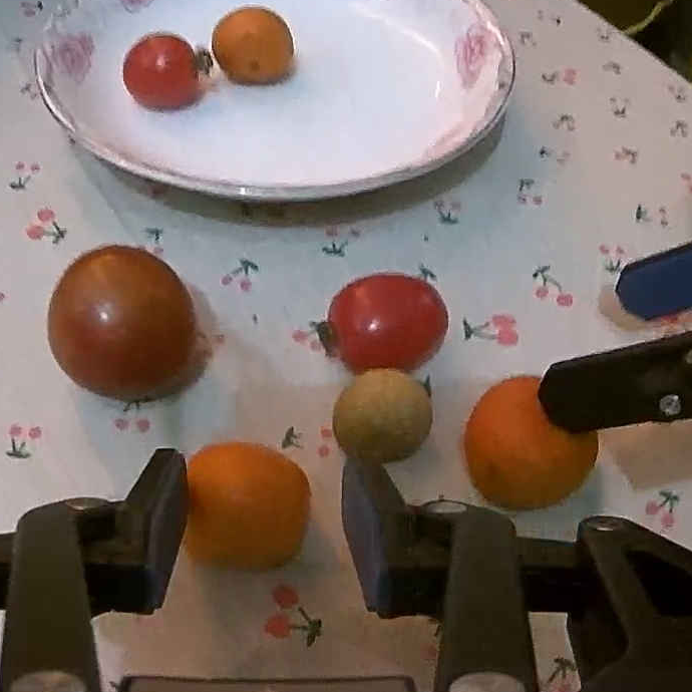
(1) Point to a floral plate, then give the depth in inches.
Solution: (461, 122), 10.1 in
(2) Locate a red tomato and estimate the distance from the camera (inches).
Solution: (388, 320), 7.9 in
(3) Locate the dark tomato with one point.
Solution: (120, 320)
